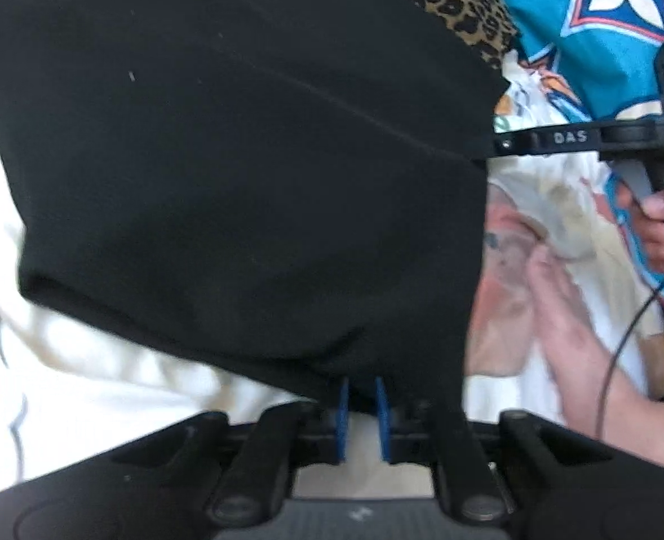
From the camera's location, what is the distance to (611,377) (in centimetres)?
27.1

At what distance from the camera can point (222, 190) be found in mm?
175

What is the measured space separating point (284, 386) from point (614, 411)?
0.262m

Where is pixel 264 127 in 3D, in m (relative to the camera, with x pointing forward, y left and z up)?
(0.200, 0.035, 0.072)

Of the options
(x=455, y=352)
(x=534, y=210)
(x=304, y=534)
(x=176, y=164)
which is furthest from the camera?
(x=534, y=210)

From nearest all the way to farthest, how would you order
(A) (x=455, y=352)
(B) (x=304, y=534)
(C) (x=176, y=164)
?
(B) (x=304, y=534), (C) (x=176, y=164), (A) (x=455, y=352)

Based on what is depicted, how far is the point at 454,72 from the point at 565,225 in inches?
6.93

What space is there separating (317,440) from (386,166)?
0.573 ft

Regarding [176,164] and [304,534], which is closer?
[304,534]

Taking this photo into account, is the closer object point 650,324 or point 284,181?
point 284,181

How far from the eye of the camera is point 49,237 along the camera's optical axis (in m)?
0.125

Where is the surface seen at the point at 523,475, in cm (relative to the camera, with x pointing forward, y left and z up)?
(6.8, -3.7, -4.0)

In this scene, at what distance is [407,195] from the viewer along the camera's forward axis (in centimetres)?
23.3

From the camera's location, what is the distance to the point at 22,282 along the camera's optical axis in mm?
119

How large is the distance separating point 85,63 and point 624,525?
0.246m

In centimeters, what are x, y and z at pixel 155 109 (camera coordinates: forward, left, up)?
(17.1, 8.3, 7.4)

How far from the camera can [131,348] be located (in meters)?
0.138

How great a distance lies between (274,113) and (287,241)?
0.238 ft

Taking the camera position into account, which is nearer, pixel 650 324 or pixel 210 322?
pixel 210 322

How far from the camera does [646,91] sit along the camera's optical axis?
0.372m

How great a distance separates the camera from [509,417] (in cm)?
8.9

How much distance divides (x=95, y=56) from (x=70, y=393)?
0.157 metres

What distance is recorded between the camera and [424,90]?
28.5cm
